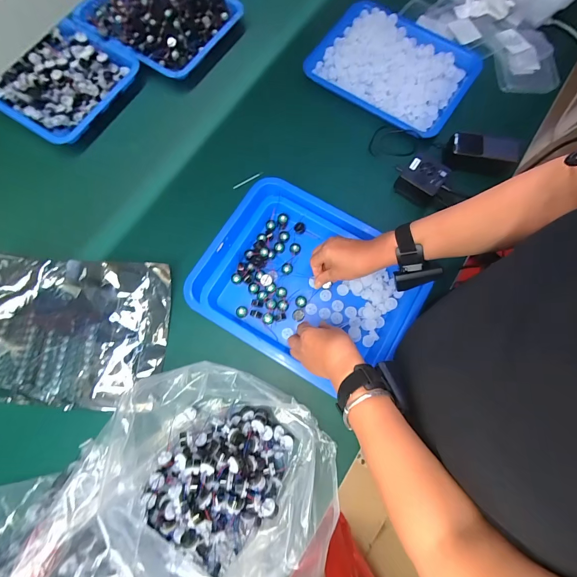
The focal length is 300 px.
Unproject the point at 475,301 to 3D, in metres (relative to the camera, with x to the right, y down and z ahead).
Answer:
(0.177, 0.013, 0.286)

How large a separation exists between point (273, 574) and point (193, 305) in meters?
0.392

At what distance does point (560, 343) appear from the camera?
191 millimetres

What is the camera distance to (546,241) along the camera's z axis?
0.251 meters

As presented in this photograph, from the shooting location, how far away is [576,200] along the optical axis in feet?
0.997

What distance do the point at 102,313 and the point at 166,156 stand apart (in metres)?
0.403

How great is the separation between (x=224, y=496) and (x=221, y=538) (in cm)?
7.3

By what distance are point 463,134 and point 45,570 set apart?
0.953 metres

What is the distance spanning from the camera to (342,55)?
657 mm

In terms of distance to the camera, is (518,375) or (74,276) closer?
(518,375)

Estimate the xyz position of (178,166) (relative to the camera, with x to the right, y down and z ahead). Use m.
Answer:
(-0.271, -0.298, 0.739)

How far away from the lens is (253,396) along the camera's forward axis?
0.497 m

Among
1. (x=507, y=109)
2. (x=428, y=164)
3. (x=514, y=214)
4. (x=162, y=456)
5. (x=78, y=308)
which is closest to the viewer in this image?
(x=514, y=214)

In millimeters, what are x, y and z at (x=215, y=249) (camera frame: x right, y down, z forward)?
(-137, -74, 566)

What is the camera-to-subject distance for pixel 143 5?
61.6 centimetres

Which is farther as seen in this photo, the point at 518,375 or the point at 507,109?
the point at 507,109

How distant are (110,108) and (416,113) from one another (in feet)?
2.131

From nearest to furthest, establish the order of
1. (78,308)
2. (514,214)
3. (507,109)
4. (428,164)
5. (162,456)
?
(514,214) < (162,456) < (78,308) < (428,164) < (507,109)

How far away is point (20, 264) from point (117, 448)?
38.7cm

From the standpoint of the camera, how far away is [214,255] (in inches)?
22.18

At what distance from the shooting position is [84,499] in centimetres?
41.6

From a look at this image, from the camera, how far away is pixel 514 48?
68.9 cm
